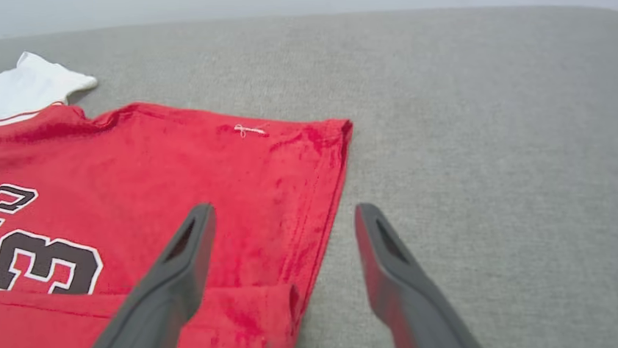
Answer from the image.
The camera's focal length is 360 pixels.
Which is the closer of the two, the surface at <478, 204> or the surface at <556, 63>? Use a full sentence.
Between the surface at <478, 204> and the surface at <556, 63>, the one closer to the camera is the surface at <478, 204>.

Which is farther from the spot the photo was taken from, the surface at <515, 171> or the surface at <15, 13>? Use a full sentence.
Between the surface at <515, 171> and the surface at <15, 13>, the more distant from the lens is the surface at <15, 13>.

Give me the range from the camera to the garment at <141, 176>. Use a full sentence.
The distance between the camera and the garment at <141, 176> comes out to 26.1 cm.

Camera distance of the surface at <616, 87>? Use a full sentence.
Along the camera's viewing axis, the surface at <616, 87> is 30.4 cm out.

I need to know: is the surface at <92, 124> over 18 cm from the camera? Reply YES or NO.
YES

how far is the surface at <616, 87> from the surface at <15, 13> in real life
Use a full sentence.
distance from the surface at <15, 13> to the surface at <616, 87> is roughly 89.6 cm

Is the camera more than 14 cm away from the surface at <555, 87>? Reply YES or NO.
YES

